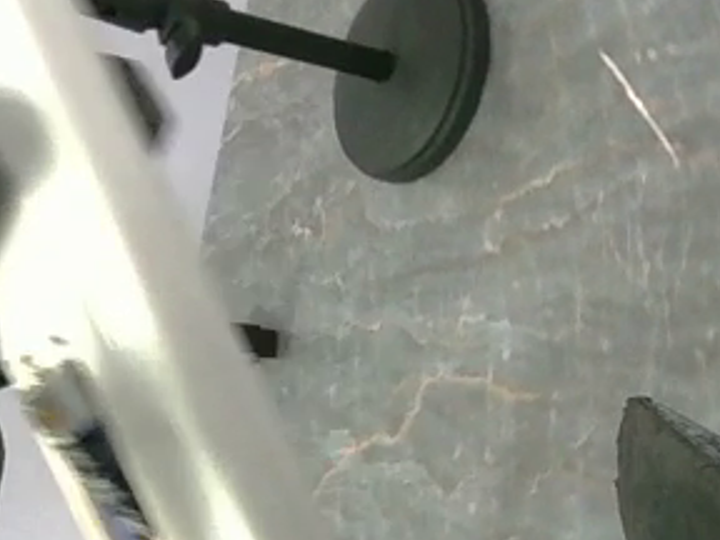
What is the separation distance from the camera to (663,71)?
0.442m

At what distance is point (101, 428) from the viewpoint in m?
0.159

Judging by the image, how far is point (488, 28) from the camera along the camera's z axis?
535 millimetres

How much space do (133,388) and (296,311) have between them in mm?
491

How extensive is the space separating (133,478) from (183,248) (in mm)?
35

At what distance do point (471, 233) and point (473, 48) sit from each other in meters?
0.089

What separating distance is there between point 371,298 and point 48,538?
375 mm

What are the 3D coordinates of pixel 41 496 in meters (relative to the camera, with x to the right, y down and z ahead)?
(-0.239, 0.170, 0.794)

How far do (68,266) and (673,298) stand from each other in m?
0.314

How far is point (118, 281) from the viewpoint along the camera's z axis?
5.90 inches

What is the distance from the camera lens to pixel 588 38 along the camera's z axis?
0.479 metres

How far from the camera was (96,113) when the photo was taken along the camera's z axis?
151 mm

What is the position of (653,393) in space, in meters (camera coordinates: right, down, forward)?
(0.113, 0.048, 0.424)

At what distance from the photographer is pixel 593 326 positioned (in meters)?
0.454

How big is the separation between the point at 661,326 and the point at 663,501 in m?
0.305

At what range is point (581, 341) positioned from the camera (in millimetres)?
458

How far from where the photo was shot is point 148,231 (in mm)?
151

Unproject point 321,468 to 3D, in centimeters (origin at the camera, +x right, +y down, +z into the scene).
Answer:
(-2.3, 11.2, 60.2)
